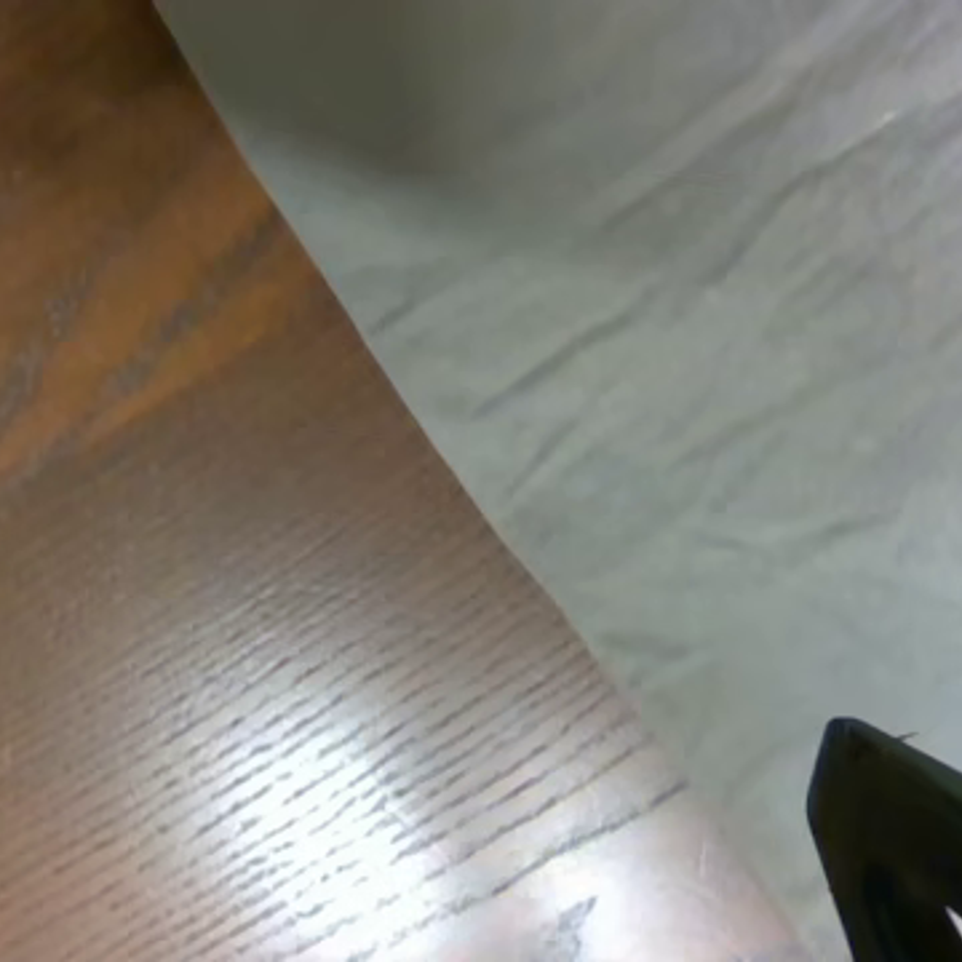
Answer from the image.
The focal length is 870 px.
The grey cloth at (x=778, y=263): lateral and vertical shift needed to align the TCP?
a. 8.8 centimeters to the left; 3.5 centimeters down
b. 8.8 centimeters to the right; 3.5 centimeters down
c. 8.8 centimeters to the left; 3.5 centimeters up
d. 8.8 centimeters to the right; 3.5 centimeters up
d.
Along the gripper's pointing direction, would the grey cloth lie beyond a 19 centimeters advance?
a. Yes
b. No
b.
